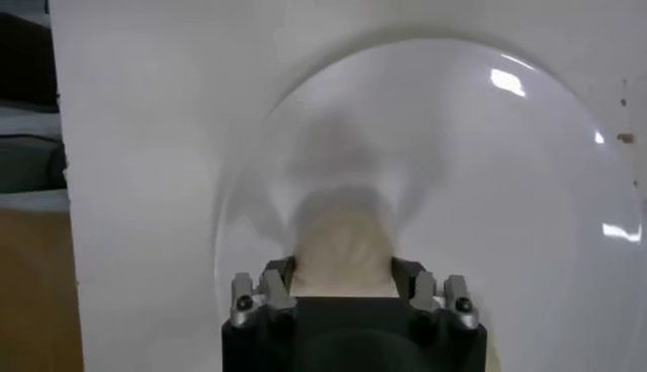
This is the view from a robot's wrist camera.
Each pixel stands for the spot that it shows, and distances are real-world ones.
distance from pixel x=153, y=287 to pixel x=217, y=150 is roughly 11.5 cm
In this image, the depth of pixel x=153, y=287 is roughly 24.9 cm.
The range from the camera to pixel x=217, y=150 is 25.1 cm.
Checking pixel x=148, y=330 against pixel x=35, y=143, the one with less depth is pixel x=148, y=330.
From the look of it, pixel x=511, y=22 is 26.2 cm from the camera.
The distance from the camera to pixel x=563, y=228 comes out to 25.8 cm.
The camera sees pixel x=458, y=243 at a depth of 26.0 cm.
